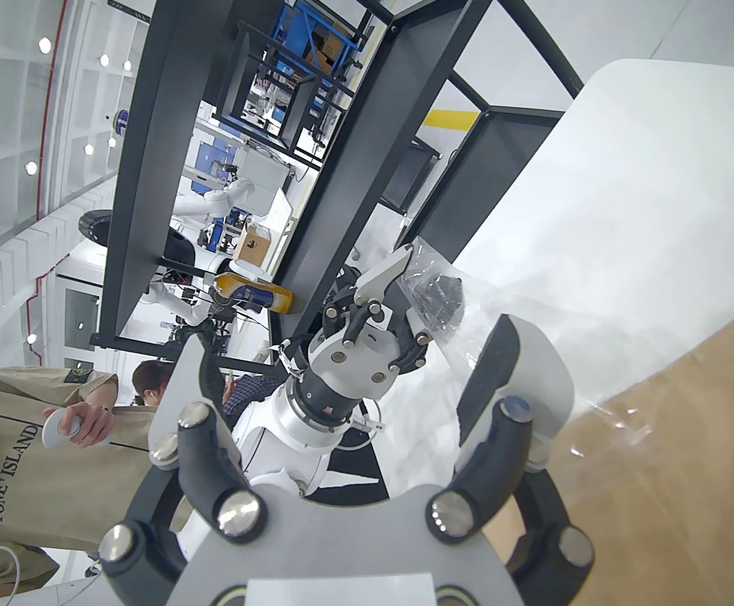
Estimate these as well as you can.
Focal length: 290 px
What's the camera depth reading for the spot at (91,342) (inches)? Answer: Approximately 18.8 inches
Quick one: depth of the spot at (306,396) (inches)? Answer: Approximately 11.0 inches
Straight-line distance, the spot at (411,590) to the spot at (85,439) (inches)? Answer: Approximately 28.3 inches
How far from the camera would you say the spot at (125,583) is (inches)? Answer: Approximately 2.1 inches
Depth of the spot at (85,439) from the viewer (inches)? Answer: Approximately 19.5 inches
